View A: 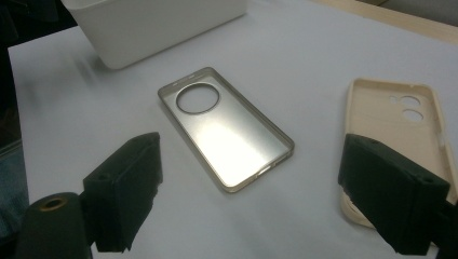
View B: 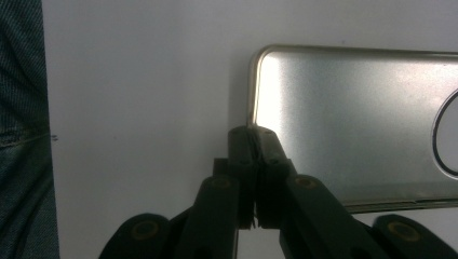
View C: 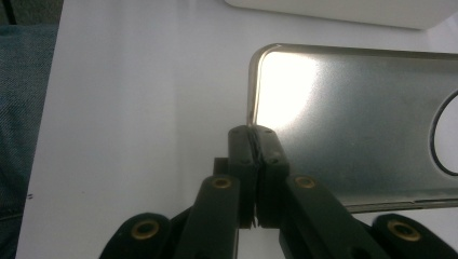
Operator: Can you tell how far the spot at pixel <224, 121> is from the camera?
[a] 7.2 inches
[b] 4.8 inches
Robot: a
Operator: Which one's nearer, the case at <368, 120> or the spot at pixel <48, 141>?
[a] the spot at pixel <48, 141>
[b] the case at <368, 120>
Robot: b
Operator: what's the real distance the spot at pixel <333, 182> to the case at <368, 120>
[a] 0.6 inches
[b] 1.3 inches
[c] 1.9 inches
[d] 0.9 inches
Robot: b
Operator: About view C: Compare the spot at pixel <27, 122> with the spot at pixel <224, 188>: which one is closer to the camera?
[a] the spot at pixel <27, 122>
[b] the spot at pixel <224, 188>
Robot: b
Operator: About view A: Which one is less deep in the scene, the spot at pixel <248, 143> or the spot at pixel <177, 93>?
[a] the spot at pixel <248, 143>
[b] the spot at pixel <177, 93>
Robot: a
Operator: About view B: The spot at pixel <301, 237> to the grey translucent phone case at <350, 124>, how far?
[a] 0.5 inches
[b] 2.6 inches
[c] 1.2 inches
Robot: b
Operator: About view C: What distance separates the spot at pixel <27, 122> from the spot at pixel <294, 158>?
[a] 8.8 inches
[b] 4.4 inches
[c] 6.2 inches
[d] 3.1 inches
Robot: a
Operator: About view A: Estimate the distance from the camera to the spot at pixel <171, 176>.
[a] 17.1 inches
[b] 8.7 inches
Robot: b
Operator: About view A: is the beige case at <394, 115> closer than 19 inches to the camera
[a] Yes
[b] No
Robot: a
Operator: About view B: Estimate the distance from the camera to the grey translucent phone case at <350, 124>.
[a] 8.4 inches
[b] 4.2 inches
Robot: b
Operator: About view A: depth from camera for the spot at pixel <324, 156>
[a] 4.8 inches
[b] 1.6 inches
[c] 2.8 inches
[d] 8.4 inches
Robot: d
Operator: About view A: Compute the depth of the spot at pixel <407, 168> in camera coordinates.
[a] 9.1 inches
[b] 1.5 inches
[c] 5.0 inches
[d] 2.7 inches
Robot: d
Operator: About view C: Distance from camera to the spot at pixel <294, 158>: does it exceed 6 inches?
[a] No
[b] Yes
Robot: a
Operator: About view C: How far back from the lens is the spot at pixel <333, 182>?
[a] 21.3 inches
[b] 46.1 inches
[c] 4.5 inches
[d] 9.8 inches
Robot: c
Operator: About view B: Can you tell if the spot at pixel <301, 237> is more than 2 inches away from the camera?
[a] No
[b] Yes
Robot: b
